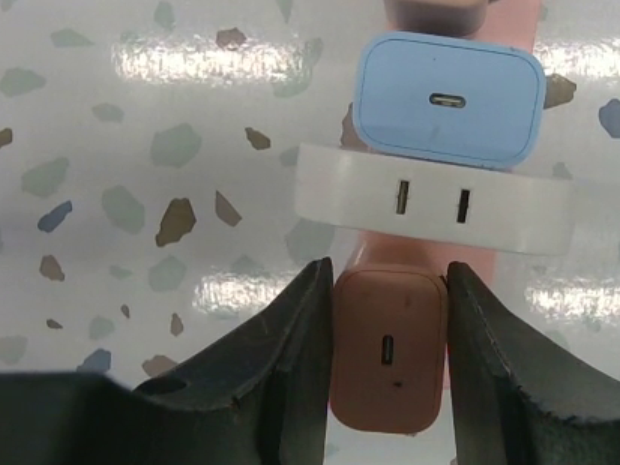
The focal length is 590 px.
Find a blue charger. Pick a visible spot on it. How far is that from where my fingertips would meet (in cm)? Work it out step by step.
Where the fingertips would meet: pixel (390, 278), depth ≈ 14.9 cm
Blue charger: pixel (436, 99), depth ≈ 13.3 cm
Forward = object depth − fingertip depth = 13.3 − 14.9 = -1.6 cm
Right of the fingertips ≈ 1.0 cm
Down from the fingertips ≈ -4.2 cm
Straight-line distance = √(forward² + right² + down²) = √((-1.6)² + 1.0² + (-4.2)²) = 4.6 cm
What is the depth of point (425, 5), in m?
0.131
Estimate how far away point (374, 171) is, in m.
0.123
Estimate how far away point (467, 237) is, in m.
0.123
